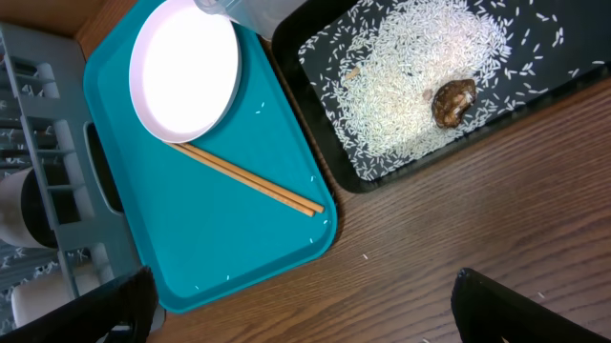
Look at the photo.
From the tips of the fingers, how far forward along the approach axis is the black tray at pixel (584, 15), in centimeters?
19.1
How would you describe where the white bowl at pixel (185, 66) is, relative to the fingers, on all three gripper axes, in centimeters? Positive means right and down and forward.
-15.7, -2.7, 35.3
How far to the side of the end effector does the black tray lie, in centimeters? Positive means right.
21.2
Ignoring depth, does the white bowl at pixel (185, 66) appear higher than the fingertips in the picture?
yes
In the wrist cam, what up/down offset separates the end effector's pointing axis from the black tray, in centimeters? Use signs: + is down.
-8.1
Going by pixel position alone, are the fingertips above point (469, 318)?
yes
